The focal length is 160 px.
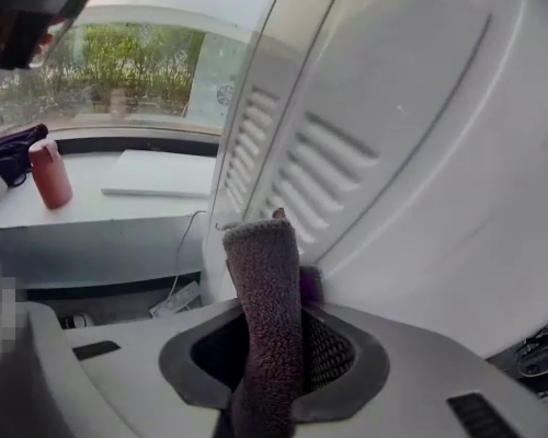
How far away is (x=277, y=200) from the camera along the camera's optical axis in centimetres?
11.6

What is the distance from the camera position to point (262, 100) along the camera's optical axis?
0.391 ft

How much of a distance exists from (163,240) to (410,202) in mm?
441

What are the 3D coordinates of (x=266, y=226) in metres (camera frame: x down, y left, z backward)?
(0.003, 0.003, -0.077)

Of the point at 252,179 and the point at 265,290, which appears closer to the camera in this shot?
the point at 265,290

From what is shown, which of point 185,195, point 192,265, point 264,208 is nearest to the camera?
point 264,208

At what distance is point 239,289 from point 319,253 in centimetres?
5.4

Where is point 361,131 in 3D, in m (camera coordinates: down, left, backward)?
(-0.039, -0.038, -0.063)

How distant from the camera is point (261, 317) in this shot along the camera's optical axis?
70 mm

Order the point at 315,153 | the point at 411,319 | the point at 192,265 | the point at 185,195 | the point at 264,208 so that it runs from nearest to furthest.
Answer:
the point at 411,319 < the point at 315,153 < the point at 264,208 < the point at 185,195 < the point at 192,265

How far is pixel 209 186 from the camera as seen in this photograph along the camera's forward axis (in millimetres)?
420

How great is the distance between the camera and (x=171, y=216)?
32.6 cm

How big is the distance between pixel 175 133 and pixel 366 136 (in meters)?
0.61

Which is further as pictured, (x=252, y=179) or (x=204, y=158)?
(x=204, y=158)

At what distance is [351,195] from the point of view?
7.0cm

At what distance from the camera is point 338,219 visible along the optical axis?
0.08 m

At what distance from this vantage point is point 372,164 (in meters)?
0.06

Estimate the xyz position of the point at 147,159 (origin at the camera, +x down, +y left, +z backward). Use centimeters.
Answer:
(-17.1, 36.4, -39.5)

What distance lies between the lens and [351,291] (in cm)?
7.6

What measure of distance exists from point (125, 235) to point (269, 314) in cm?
39.0

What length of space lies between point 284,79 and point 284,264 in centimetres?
11.8

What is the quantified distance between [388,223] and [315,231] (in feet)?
0.13
